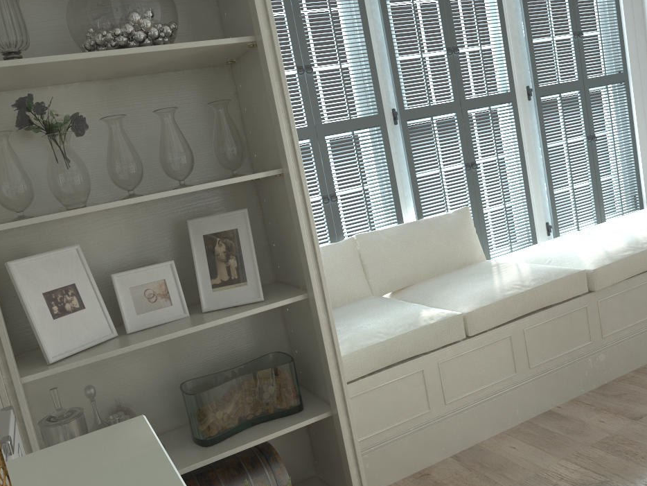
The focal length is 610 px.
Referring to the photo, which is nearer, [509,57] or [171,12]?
[171,12]

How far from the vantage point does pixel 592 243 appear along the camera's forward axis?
11.3ft

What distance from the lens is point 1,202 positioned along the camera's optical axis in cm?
174

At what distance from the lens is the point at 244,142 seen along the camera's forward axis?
2224 mm

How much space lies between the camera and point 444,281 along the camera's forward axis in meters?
3.25

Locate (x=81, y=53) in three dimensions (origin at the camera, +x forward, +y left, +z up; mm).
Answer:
(1669, 654, 511)

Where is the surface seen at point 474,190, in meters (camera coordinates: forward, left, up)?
(3.68, -0.90, 0.31)

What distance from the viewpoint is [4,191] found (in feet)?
5.64

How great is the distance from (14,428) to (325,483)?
126 cm

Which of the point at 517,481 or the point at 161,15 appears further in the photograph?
the point at 517,481

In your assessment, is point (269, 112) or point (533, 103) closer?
point (269, 112)

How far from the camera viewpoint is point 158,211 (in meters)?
2.10

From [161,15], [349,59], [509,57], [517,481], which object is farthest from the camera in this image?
[509,57]

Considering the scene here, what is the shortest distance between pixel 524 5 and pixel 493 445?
263 cm

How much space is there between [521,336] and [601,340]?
541 millimetres

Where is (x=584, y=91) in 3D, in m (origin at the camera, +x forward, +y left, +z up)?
(4.03, -1.71, 0.99)

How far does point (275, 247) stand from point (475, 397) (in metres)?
1.24

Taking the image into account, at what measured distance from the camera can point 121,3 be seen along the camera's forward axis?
1.72 m

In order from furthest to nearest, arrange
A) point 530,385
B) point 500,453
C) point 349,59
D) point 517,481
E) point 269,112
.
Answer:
point 349,59 > point 530,385 > point 500,453 > point 517,481 > point 269,112

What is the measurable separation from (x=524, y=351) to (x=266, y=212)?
1483 mm

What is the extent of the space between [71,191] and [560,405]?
2443 mm

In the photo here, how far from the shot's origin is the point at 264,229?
227 cm

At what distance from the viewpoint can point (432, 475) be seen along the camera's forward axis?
103 inches
